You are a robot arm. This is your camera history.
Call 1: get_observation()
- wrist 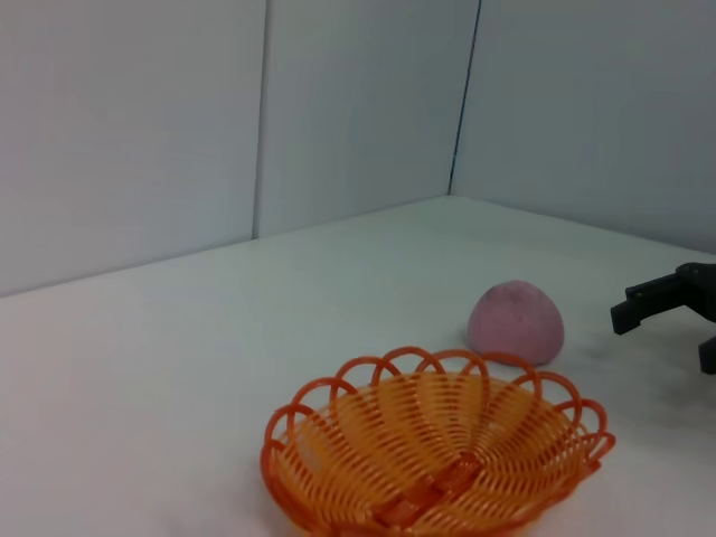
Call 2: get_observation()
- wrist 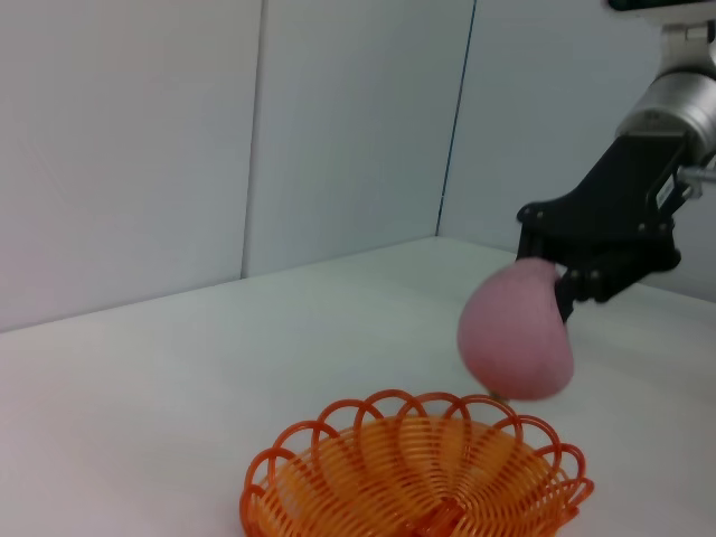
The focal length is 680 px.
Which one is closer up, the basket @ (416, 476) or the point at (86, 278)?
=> The basket @ (416, 476)
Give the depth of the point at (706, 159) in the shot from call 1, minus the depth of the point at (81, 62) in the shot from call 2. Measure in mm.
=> 288 millimetres
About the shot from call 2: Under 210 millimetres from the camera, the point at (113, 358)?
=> No
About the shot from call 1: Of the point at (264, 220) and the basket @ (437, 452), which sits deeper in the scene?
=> The point at (264, 220)
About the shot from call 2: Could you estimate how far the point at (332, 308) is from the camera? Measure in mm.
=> 593 millimetres
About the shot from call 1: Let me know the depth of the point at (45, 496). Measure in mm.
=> 282 millimetres
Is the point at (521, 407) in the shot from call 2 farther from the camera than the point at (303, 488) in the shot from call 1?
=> Yes
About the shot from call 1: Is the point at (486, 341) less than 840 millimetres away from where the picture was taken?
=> Yes
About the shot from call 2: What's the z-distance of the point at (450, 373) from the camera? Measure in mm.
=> 490 millimetres
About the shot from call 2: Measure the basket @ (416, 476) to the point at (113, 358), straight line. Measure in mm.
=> 223 millimetres
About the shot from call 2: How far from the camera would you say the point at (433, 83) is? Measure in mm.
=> 802 millimetres
